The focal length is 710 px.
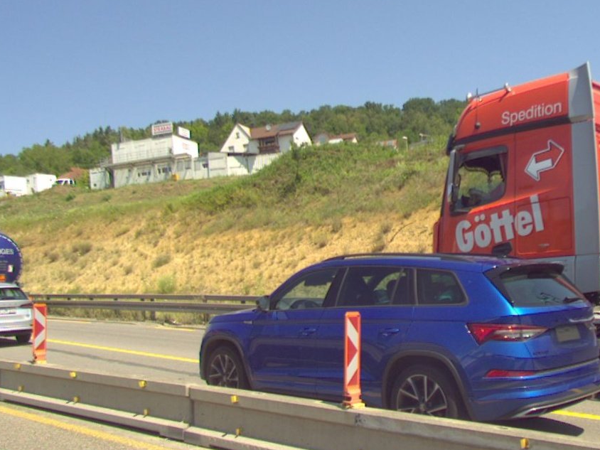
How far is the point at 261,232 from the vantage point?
32.4m

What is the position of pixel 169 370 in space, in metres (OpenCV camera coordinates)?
(-2.12, 2.31, 11.64)

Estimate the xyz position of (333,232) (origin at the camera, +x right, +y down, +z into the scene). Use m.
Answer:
(1.34, 0.27, 27.91)

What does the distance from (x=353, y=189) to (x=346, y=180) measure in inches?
57.8

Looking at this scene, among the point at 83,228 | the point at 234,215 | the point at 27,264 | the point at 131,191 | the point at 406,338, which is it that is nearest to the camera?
the point at 406,338

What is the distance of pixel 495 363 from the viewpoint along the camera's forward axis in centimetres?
567

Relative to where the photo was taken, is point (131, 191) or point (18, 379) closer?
point (18, 379)

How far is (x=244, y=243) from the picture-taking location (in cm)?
3209

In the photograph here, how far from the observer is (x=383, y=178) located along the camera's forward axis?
99.0ft

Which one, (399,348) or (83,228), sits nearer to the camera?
(399,348)

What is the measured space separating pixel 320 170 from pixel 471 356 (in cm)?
3080

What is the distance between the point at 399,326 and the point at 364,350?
2.70 ft

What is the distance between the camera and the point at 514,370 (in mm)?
5536

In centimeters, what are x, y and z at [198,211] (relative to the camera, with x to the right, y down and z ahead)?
(-564, -70, 4047)

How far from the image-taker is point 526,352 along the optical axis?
515 cm

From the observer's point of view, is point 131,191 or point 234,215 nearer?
point 234,215

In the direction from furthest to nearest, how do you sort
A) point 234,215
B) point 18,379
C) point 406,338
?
1. point 234,215
2. point 18,379
3. point 406,338

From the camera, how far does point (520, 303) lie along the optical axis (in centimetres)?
537

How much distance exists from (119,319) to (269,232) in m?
8.66

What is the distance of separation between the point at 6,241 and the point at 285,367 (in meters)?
21.7

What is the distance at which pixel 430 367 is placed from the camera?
19.1 feet

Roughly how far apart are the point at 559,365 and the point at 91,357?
34.6 ft

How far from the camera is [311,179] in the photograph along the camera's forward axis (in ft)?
113
